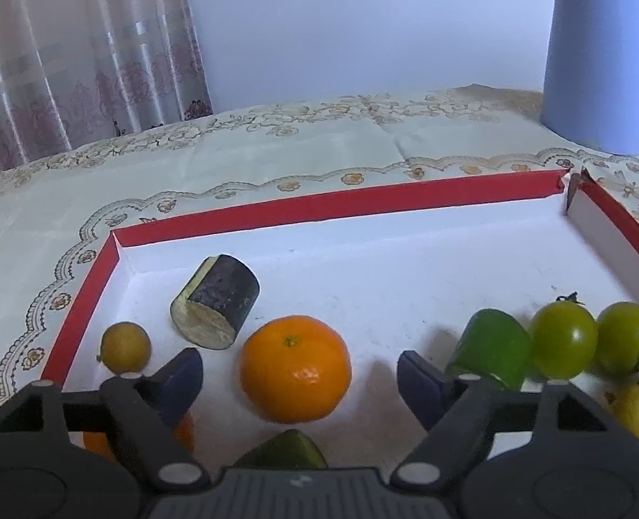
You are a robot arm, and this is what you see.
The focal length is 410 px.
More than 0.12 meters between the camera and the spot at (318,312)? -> yes
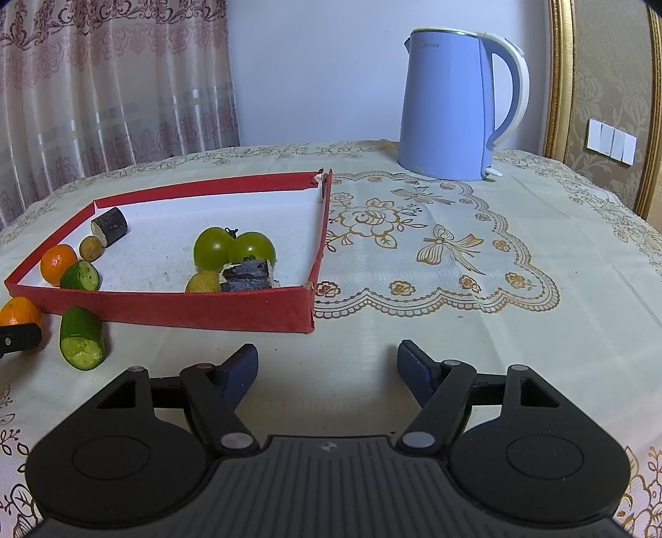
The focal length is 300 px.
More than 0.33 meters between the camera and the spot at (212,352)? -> no
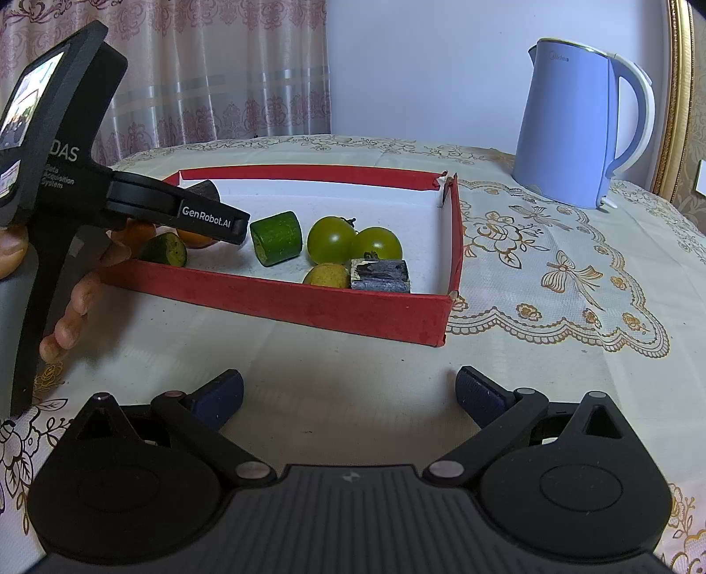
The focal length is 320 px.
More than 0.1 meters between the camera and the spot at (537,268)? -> yes
